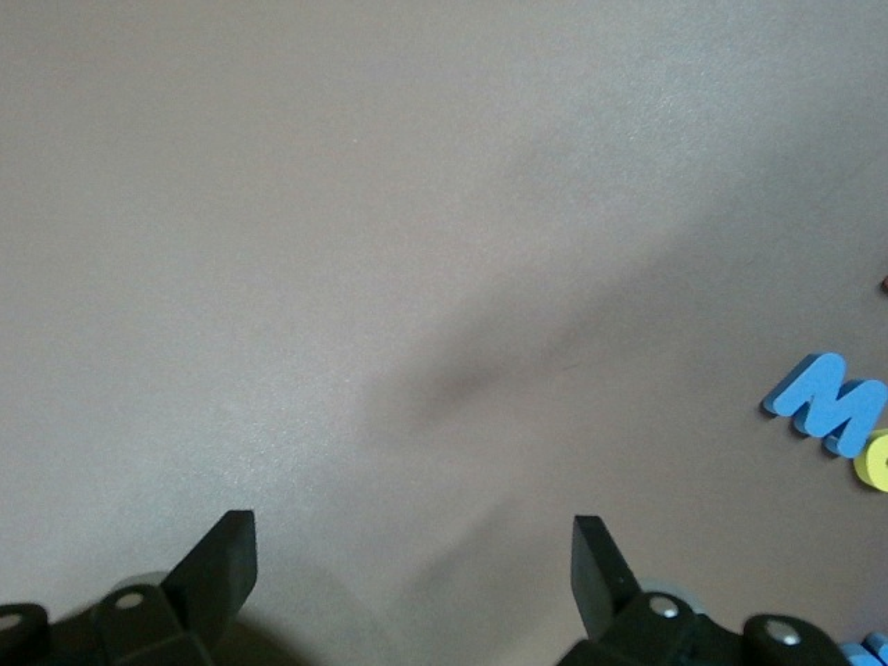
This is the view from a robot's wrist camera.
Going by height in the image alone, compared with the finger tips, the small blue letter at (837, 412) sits higher.
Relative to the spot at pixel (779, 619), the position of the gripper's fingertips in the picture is higher.
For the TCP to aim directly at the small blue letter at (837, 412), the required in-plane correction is 16.2 centimetres to the right and 2.9 centimetres up.
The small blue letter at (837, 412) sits 20.8 centimetres from the camera.
